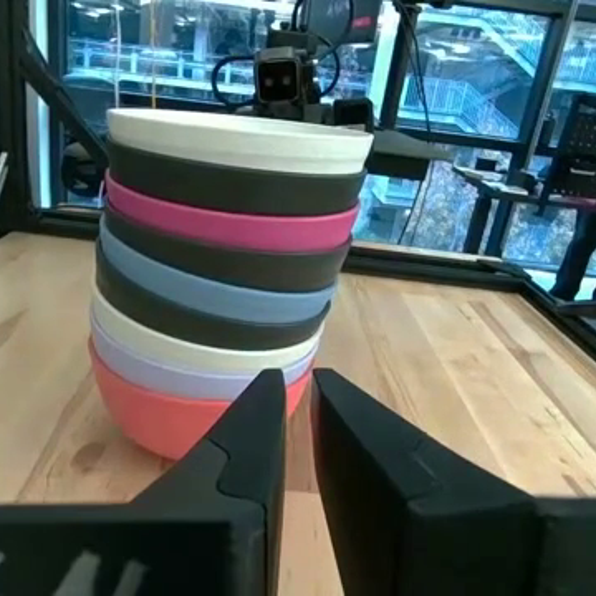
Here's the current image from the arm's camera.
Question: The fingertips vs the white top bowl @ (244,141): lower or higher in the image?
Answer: lower

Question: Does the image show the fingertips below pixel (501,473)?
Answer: no

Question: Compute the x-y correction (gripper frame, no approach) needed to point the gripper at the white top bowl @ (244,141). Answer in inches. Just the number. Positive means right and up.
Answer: (-0.6, 1.4)

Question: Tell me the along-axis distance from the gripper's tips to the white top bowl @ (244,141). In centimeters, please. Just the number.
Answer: 15.6

